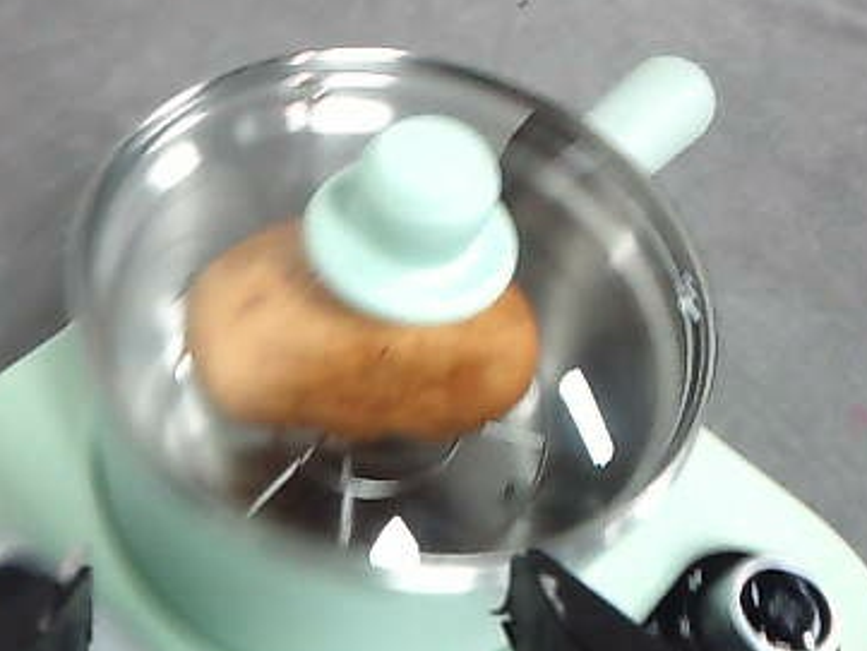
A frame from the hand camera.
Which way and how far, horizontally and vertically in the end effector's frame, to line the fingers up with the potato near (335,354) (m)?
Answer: right by 0.007 m, then down by 0.030 m
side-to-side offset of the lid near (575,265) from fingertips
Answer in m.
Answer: right by 0.075 m
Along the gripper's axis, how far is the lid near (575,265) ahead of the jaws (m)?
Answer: 0.188 m
